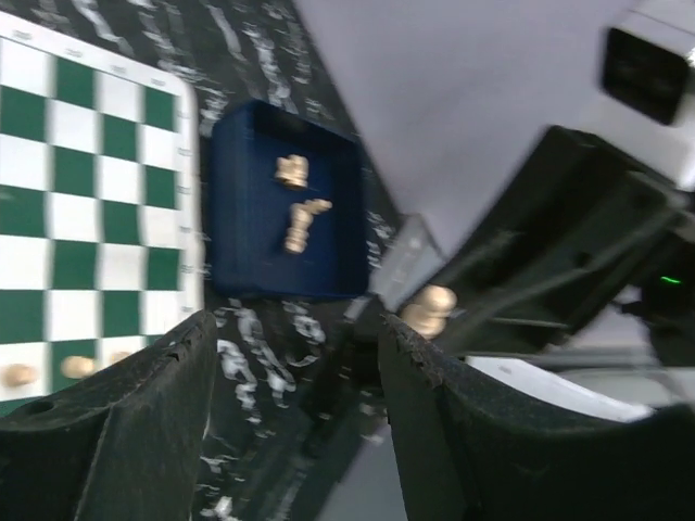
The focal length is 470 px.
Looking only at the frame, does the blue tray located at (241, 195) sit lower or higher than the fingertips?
Higher.
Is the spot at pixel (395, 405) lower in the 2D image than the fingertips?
Yes.
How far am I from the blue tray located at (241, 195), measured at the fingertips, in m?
Approx. 0.284 meters.
